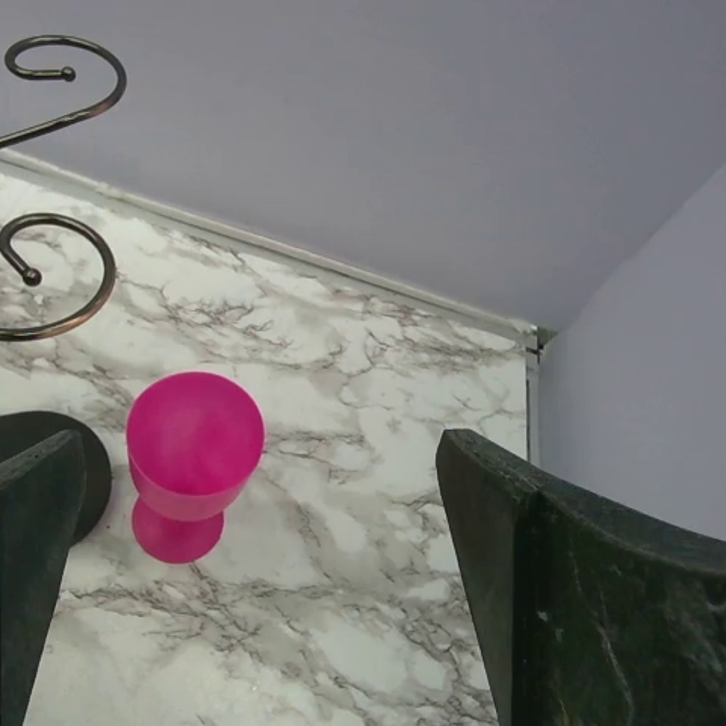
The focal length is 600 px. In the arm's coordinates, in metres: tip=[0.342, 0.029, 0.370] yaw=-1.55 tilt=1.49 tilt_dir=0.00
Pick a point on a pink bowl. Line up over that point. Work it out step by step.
Pink bowl: at (192, 431)
Going straight down, the gripper lands at: (170, 662)
Error right in the image: about -0.003 m
Error up in the image: about 0.136 m
Image right, in the arm's axes = (cos(yaw), sin(yaw)) = (cos(-1.55), sin(-1.55)) = (0.021, -1.000)
Image up, in the arm's axes = (-sin(yaw), cos(yaw)) = (1.000, 0.021)
Move = error right * image right + error up * image up = -0.003 * (0.021, -1.000) + 0.136 * (1.000, 0.021) = (0.136, 0.006) m
Goal = tip + move = (0.342, 0.029) + (0.136, 0.006) = (0.478, 0.035) m
Length of the move = sqrt(0.136^2 + 0.006^2) = 0.136 m
Lined up before the move (within 0.02 m)? 0.136 >= 0.02, so no
